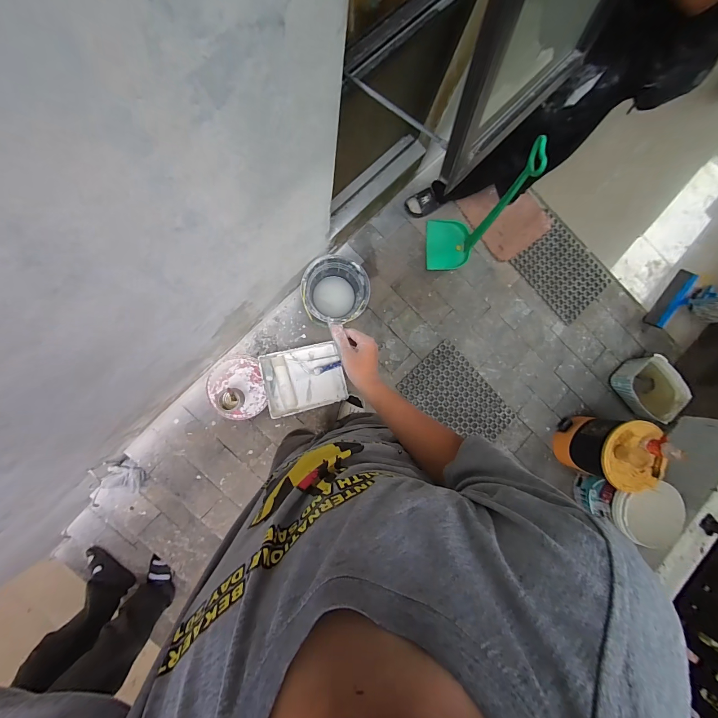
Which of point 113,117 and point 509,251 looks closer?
point 113,117

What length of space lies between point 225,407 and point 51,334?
2.969 ft

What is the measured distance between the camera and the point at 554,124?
104.9 centimetres

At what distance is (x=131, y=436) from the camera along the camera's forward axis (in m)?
1.304

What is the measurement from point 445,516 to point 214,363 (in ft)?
4.438

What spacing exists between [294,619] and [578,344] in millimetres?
1891

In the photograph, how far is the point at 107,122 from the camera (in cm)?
35.9

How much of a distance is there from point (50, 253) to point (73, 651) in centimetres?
155.6

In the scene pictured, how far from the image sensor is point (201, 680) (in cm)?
20.3

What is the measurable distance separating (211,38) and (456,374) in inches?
55.82

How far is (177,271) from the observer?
2.295ft

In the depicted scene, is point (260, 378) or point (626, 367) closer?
point (260, 378)

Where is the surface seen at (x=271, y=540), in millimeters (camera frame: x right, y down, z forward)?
(-72, 148, 263)

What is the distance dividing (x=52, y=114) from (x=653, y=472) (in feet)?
6.196

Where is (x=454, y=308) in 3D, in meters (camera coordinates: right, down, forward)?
(0.474, -0.248, 1.603)

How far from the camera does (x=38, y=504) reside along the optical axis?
41.54 inches

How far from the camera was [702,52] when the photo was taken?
796 millimetres

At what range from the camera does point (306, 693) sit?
0.165 metres

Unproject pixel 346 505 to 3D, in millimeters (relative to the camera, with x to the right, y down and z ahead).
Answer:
(-10, 122, 269)

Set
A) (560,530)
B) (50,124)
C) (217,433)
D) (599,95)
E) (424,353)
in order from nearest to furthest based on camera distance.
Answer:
(560,530)
(50,124)
(599,95)
(217,433)
(424,353)

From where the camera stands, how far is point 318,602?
0.632 feet

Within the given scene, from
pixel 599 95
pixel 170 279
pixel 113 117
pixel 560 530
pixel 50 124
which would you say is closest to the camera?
pixel 560 530

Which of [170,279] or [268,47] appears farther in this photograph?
[170,279]
